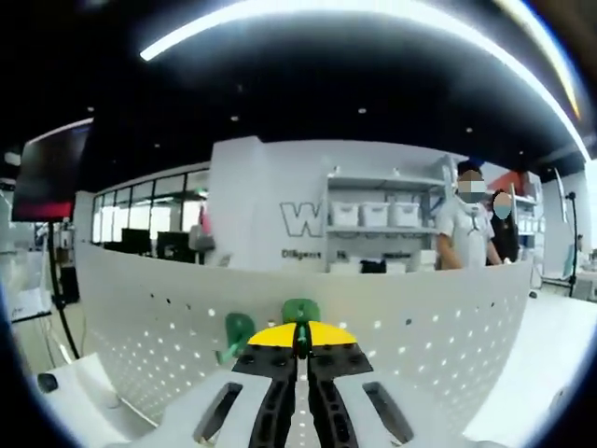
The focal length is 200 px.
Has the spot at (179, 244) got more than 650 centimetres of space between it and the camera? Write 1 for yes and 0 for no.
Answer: 0
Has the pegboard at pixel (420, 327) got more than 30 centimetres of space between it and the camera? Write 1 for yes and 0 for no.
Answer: 0
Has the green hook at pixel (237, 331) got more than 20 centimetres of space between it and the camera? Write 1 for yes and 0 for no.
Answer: 0
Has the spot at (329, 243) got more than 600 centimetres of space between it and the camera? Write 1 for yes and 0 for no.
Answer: 0
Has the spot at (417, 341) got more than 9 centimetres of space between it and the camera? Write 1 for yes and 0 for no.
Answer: 1
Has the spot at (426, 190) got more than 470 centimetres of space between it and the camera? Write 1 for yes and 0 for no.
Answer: 0
